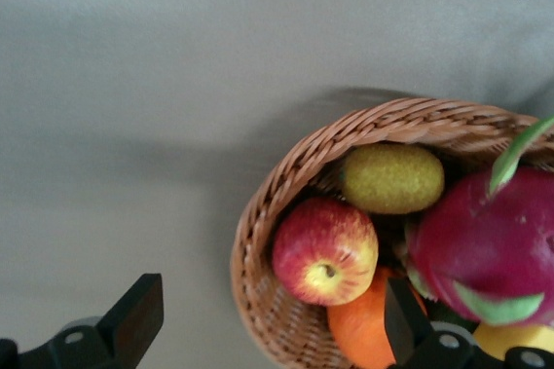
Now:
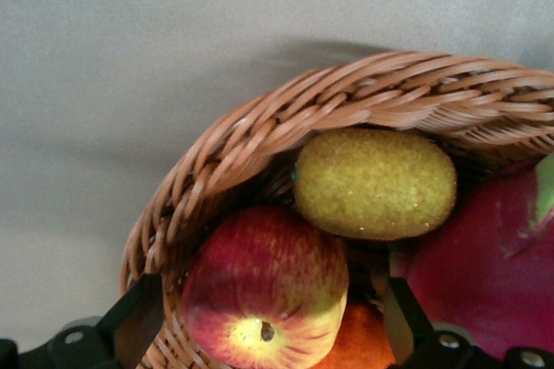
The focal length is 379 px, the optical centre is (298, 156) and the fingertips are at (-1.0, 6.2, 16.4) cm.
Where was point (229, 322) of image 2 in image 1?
[306, 266]
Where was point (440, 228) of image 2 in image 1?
[435, 205]
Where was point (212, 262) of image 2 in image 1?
[294, 229]
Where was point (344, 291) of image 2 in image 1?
[376, 247]
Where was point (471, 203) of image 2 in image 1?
[454, 189]
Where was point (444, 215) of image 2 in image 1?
[437, 196]
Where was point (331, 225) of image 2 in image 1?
[367, 204]
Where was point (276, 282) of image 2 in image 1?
[336, 238]
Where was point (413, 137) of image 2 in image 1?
[415, 148]
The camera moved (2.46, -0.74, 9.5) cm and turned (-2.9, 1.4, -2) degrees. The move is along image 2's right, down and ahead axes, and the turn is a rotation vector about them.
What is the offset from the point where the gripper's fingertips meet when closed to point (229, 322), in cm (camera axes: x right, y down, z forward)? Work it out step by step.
Match in image 1: (306, 266)
Lens distortion: small
Without the rotation = (306, 266) rotated by (2.9, -1.4, 2) degrees = (293, 246)
Parallax in y = 246 - 322 = -76 px
Pixels from centre = 246 - 156 = 90 px
Depth = (focal length · move down - pixels from centre · move ahead) / parallax = (379 · (-0.74) - 90 · 9.5) / (-76) = (-280.46 - 855) / (-76) = -1135.46 / (-76) = 14.9 cm
Right of the camera = (x - centre x) · depth / focal length = (229 - 298) · 14.9 / 379 = -2.7 cm
Down from the camera = (y - centre y) · depth / focal length = (322 - 156) · 14.9 / 379 = 6.5 cm
Offset = (right, down, depth) - fingertips = (-2.7, 6.5, 14.9) - (-1.0, 6.2, 16.4) = (-1.7, 0.3, -1.5) cm
Would closing now pinch that exact spot? yes
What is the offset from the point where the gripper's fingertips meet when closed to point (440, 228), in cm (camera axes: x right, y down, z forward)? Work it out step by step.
Match in image 1: (435, 205)
Lens distortion: small
Without the rotation = (435, 205) rotated by (2.9, -1.4, 2) degrees = (422, 190)
Parallax in y = 190 - 228 = -38 px
Pixels from centre = 190 - 156 = 34 px
Depth = (focal length · move down - pixels from centre · move ahead) / parallax = (379 · (-0.74) - 34 · 9.5) / (-38) = (-280.46 - 323) / (-38) = -603.46 / (-38) = 15.9 cm
Right of the camera = (x - centre x) · depth / focal length = (440 - 298) · 15.9 / 379 = 6.0 cm
Down from the camera = (y - centre y) · depth / focal length = (228 - 156) · 15.9 / 379 = 3.0 cm
Offset = (right, down, depth) - fingertips = (6.0, 3.0, 15.9) - (-1.0, 6.2, 16.4) = (7.0, -3.2, -0.5) cm
Would closing now pinch that exact spot? no
